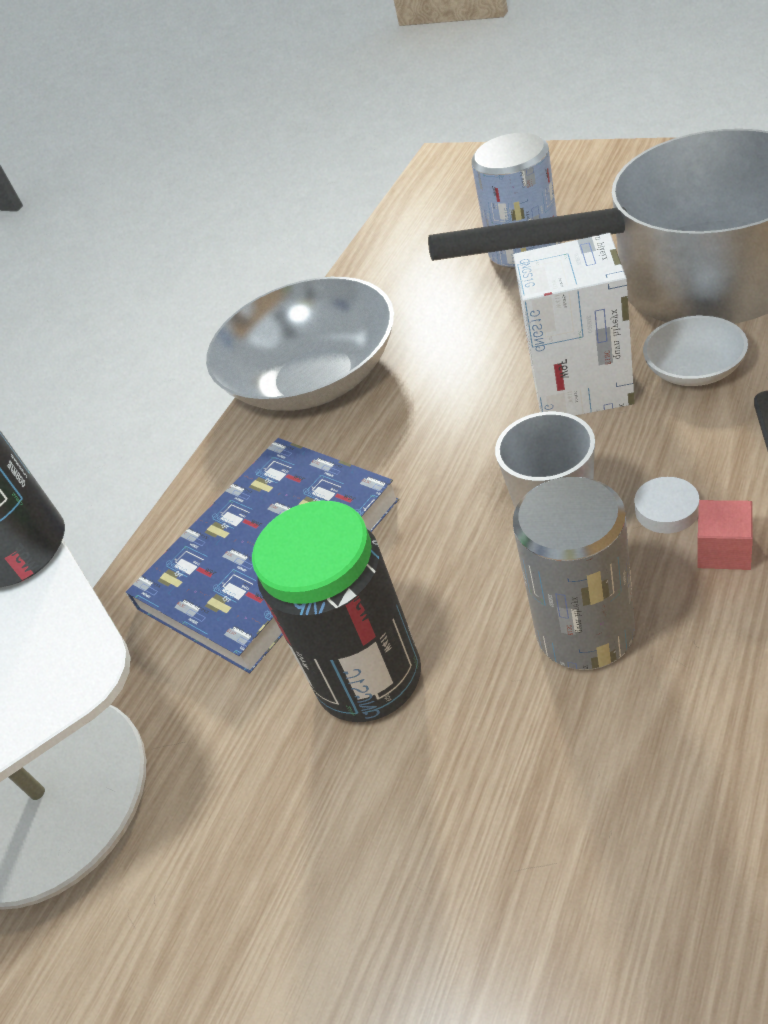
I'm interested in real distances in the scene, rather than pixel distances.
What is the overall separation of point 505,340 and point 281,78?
3.019m

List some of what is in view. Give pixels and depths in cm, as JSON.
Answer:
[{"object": "cap", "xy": [667, 504], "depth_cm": 68.3}, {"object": "block", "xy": [725, 534], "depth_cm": 62.6}]

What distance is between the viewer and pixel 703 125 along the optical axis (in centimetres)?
253.1

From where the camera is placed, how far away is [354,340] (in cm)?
92.3

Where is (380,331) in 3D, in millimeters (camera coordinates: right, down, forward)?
(-3, -171, 893)

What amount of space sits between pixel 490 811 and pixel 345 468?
31.5 centimetres

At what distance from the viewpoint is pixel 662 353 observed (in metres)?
0.804

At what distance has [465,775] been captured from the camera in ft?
1.937

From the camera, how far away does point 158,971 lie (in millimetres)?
552

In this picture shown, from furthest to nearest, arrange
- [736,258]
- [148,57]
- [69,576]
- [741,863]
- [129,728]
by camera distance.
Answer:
[148,57], [736,258], [129,728], [69,576], [741,863]

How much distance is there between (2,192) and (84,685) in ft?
10.316

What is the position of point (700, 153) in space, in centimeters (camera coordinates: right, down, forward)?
(29.5, -33.4, 87.7)

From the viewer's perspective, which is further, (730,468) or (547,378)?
(547,378)

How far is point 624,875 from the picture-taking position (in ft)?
1.726

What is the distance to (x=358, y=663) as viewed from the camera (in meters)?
0.581

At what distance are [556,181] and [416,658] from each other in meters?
0.651

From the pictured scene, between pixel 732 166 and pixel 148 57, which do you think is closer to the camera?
pixel 732 166

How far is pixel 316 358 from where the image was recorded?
925 mm
